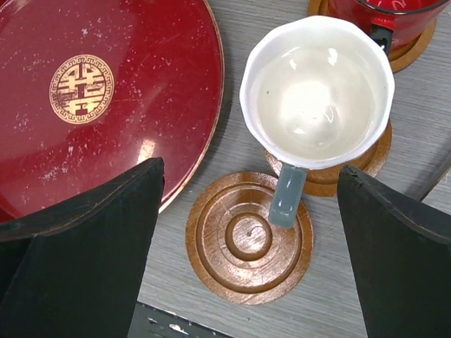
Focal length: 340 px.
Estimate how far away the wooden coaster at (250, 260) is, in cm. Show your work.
Physical span ≈ 10.7 cm
Edges: (201, 195), (296, 284)
Span in the image = √((296 - 201)² + (284 - 195)²) = 130 px
Depth = focal length · physical span / span in the image = 340 · 10.7 / 130 = 28.0 cm
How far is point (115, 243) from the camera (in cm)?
10.2
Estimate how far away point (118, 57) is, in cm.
33.2
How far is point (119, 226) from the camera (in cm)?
10.4
